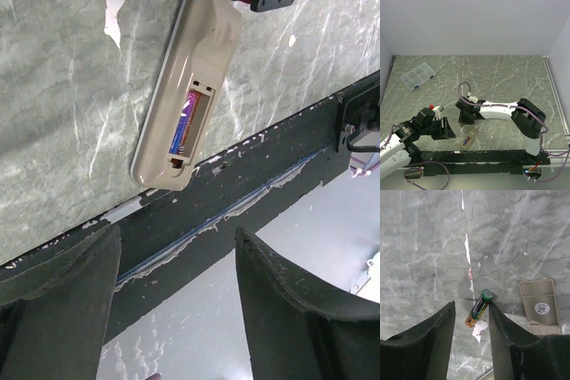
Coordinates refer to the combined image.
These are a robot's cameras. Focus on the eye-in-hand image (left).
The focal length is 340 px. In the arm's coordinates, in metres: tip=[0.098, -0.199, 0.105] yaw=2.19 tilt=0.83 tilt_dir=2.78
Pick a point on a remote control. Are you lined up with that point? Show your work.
Remote control: at (188, 87)
Where the gripper would land if lowered vertically: (77, 167)
Error right in the image ~ 0.069 m
Error up in the image ~ 0.045 m
Image right, in the arm's axes = (cos(yaw), sin(yaw)) = (cos(2.19), sin(2.19)) = (-0.580, 0.814)
Image up, in the arm's axes = (-sin(yaw), cos(yaw)) = (-0.814, -0.580)
Move = error right * image right + error up * image up = 0.069 * (-0.580, 0.814) + 0.045 * (-0.814, -0.580) = (-0.077, 0.030) m
Goal = tip + move = (0.098, -0.199) + (-0.077, 0.030) = (0.021, -0.169) m
Length of the move = sqrt((-0.077)**2 + 0.030**2) = 0.083 m
Lined up (within 0.02 m)? 0.083 >= 0.02, so no
